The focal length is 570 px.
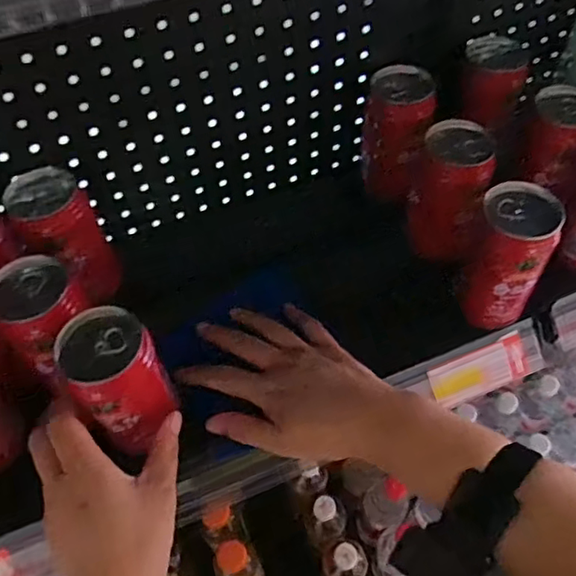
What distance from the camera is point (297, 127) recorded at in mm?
558

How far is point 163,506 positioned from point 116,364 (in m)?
0.096

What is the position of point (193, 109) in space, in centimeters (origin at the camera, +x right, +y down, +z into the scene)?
(-8.2, -15.5, 49.9)

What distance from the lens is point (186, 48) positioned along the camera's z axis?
0.453 m

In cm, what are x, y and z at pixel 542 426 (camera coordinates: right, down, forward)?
(40.7, 22.1, 91.7)

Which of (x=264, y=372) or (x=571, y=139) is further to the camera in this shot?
(x=571, y=139)

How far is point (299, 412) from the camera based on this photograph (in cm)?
41.4

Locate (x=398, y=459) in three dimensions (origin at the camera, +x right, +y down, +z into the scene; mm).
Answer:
(73, 113, 379)

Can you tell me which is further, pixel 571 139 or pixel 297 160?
pixel 297 160

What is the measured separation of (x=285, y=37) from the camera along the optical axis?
47.9 centimetres

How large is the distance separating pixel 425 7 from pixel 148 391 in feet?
1.335

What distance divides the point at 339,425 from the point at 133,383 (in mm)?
144

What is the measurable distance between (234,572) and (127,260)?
47.9 centimetres

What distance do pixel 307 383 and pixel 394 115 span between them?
27.0 cm

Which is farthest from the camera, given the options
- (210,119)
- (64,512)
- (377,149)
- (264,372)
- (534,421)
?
(534,421)

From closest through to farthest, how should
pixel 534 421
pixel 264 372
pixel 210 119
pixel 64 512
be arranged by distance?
pixel 64 512 → pixel 264 372 → pixel 210 119 → pixel 534 421

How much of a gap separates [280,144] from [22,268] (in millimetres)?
270

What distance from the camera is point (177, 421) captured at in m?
0.413

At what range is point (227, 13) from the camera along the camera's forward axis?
0.443 m

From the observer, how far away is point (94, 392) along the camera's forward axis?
0.373 m

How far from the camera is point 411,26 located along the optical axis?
0.522m

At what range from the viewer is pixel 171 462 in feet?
1.275

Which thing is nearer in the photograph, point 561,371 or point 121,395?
point 121,395
